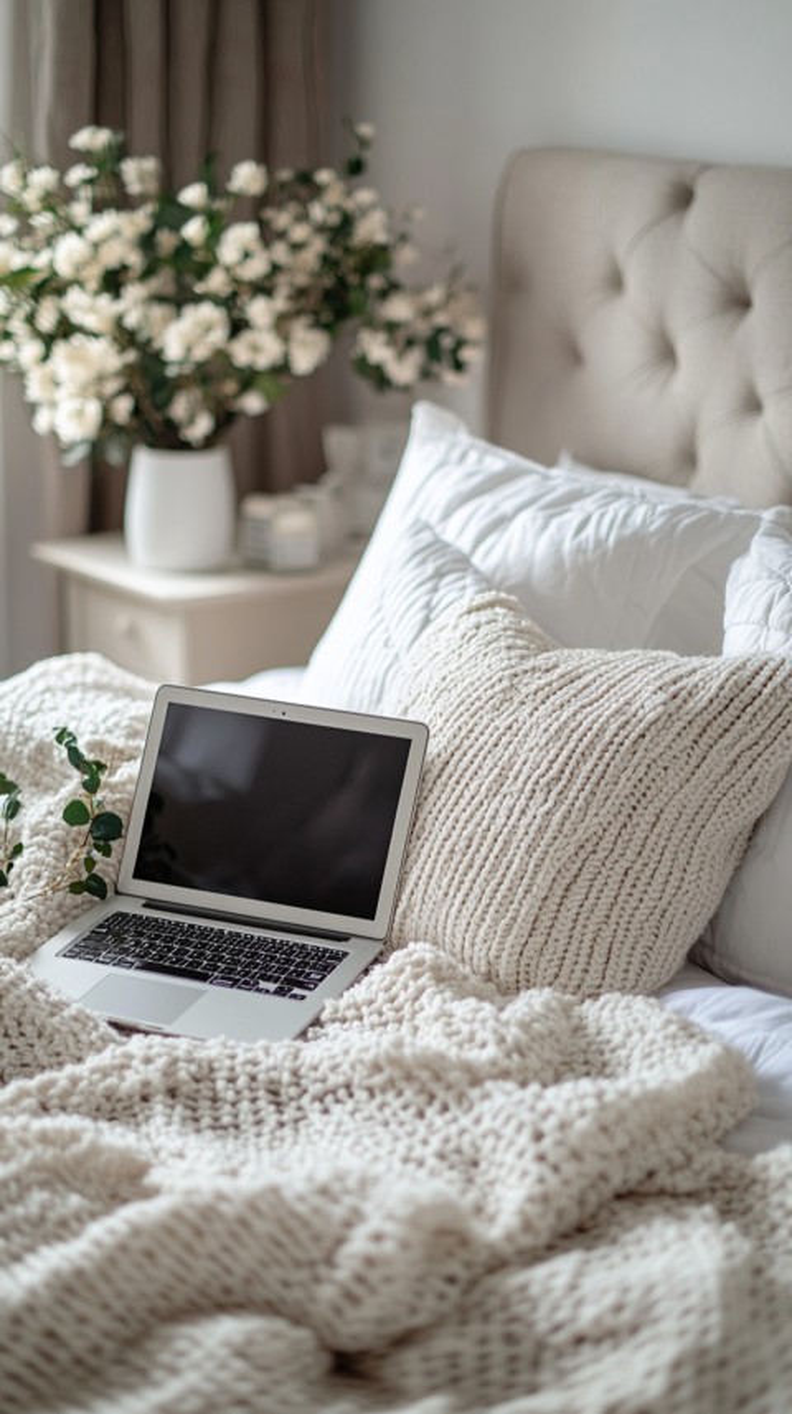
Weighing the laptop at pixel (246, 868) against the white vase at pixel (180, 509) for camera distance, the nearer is the laptop.
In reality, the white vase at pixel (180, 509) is 0.18 metres wide.
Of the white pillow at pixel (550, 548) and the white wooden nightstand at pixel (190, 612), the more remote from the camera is the white wooden nightstand.
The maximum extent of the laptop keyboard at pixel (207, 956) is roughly 0.29 metres.
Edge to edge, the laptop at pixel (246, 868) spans 0.33 metres.
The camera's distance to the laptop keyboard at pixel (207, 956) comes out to 2.64 metres.
